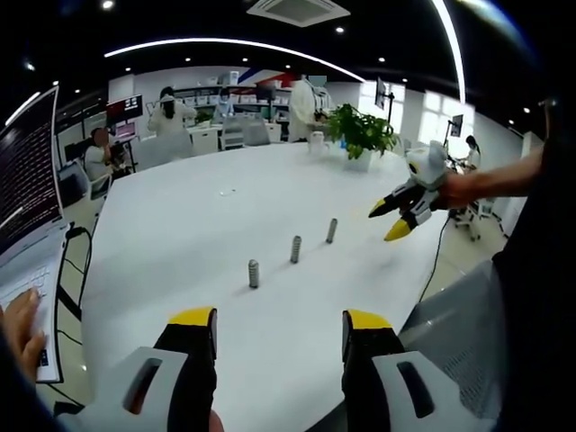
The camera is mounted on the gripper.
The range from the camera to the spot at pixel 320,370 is 18.9 centimetres.
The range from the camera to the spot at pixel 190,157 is 120.5 centimetres.
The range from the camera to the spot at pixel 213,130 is 261.4 centimetres.
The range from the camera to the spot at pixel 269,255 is 37.0 centimetres.
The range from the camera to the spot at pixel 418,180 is 28.1 centimetres.
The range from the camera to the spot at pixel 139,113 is 195.6 centimetres.
